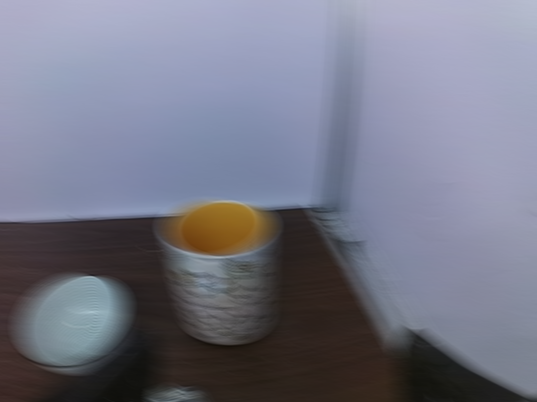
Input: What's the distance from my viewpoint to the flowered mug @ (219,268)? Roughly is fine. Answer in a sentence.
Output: The flowered mug @ (219,268) lies at roughly 8 inches from the camera.
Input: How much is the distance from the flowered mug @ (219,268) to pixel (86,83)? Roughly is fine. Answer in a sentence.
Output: Measured point to point, the flowered mug @ (219,268) and pixel (86,83) are 16 inches apart.
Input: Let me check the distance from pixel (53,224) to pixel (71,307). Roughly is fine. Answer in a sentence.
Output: The estimated distance from pixel (71,307) to pixel (53,224) is 11 inches.
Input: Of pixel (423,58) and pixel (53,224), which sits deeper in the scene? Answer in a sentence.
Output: Of pixel (423,58) and pixel (53,224), the one with the larger depth is pixel (53,224).
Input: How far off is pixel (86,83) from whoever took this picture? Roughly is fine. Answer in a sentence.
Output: Pixel (86,83) has a depth from the camera of 15 inches.
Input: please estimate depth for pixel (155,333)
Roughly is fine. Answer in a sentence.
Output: In this image, the depth of pixel (155,333) is roughly 10 inches.
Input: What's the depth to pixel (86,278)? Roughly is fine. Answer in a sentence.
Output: The estimated depth of pixel (86,278) from the camera is 9 inches.
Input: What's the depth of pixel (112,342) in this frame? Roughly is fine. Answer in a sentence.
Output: From where the picture was taken, pixel (112,342) is about 7 inches away.
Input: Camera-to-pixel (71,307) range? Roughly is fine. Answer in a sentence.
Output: The camera's distance to pixel (71,307) comes out to 9 inches.
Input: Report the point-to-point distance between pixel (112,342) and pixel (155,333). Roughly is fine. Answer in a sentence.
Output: The distance of pixel (112,342) from pixel (155,333) is about 3 inches.
